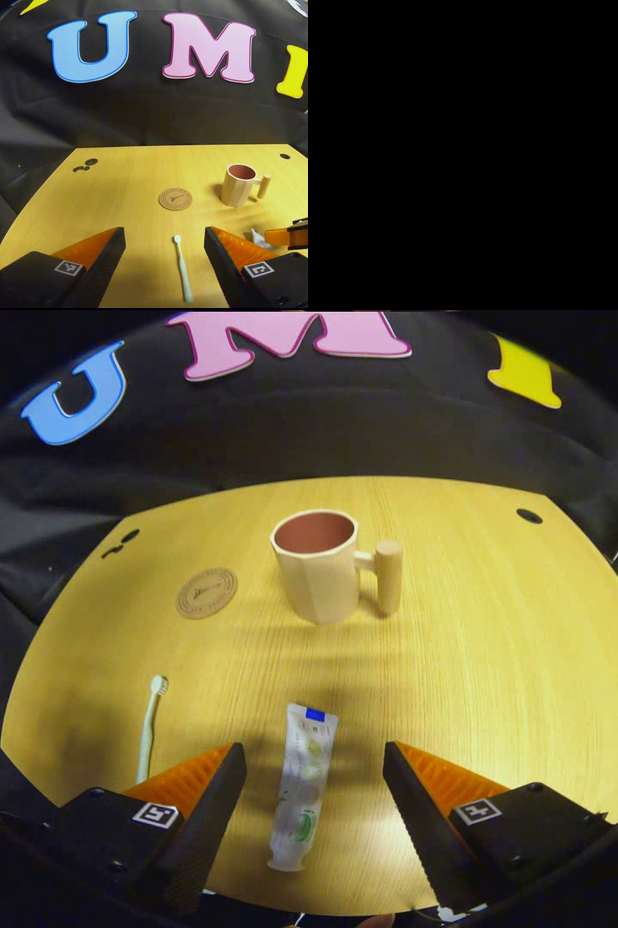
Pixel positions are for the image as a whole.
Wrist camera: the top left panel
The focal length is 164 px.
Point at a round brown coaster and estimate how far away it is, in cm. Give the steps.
Position in the image: (174, 199)
Edge pixels: (158, 199), (192, 199)
Size in the image = 192 - 158 = 34 px
Actual size ≈ 9.0 cm
Distance from the camera = focal length × actual size / size in the image = 164 × 9.0 / 34 = 43.4 cm
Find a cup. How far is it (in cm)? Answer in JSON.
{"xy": [239, 185], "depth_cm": 34.6}
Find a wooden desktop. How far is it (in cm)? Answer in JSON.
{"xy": [125, 194], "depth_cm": 44.0}
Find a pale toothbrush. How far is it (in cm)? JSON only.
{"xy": [183, 267], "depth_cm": 23.6}
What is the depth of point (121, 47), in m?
0.411
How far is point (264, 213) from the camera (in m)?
0.353
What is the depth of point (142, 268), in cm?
23.7
